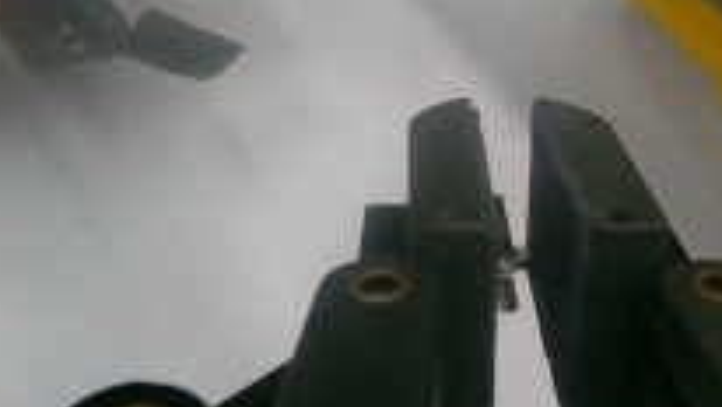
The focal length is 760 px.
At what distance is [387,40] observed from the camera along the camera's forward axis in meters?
0.352

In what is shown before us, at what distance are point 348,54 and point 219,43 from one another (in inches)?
3.07

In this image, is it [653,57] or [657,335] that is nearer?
[657,335]

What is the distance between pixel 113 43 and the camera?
278 mm

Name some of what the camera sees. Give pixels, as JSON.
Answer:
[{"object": "small metal screw", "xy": [509, 271]}]

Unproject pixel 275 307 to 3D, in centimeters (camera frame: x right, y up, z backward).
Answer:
(-3.2, -3.8, -29.7)

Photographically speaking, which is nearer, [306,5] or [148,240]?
[148,240]

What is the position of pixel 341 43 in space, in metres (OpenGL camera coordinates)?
(-0.009, 0.075, -0.355)

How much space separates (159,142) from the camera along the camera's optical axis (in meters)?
0.346

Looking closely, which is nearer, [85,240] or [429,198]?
[429,198]

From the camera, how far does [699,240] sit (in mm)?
277

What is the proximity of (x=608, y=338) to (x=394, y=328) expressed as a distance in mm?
25

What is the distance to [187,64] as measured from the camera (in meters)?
0.291

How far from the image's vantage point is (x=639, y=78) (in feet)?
1.036

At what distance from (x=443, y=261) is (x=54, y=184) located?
300 millimetres

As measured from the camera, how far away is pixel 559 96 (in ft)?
1.052

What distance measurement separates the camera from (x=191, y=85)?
0.358m

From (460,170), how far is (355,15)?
0.287m
